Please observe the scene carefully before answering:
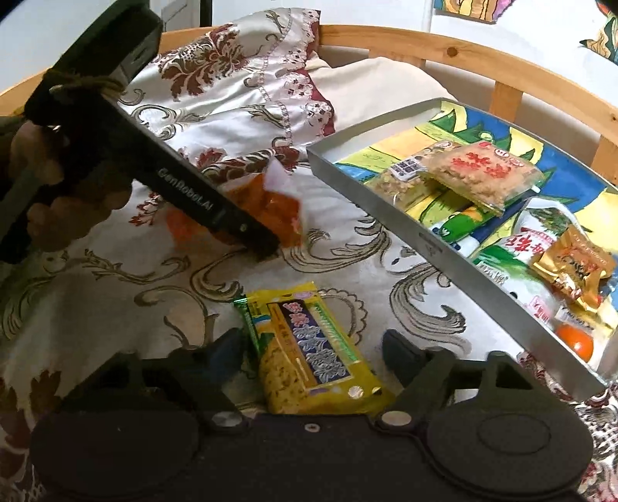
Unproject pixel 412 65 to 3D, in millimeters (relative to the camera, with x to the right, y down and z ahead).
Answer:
(168, -339, 379)

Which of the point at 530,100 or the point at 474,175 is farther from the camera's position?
the point at 530,100

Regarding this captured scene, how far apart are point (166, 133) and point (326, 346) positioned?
32.2 centimetres

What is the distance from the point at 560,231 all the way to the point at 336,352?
21.9 cm

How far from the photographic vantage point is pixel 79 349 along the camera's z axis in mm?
127

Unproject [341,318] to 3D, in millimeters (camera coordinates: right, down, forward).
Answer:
(17, 32, 174)

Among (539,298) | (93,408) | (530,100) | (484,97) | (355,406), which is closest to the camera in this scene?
(93,408)

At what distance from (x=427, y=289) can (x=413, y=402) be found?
0.15 metres

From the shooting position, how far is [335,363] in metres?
0.12

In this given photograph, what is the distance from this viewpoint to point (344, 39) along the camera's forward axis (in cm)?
47.1

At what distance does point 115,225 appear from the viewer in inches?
9.09

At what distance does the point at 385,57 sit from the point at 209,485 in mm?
609

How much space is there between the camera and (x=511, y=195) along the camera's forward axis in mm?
187

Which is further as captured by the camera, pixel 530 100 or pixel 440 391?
pixel 530 100

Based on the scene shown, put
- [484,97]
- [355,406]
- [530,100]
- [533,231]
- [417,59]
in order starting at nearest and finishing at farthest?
1. [355,406]
2. [533,231]
3. [530,100]
4. [484,97]
5. [417,59]

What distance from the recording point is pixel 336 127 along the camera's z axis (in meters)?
0.40

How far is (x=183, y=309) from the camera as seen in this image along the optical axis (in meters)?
0.16

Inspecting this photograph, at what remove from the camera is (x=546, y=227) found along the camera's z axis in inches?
7.32

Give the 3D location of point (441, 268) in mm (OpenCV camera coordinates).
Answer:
(96, 2, 202)

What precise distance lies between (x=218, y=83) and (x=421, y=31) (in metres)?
0.40

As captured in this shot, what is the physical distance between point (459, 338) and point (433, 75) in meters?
0.46

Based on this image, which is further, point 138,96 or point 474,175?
point 138,96

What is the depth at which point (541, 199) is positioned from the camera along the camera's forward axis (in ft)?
0.72
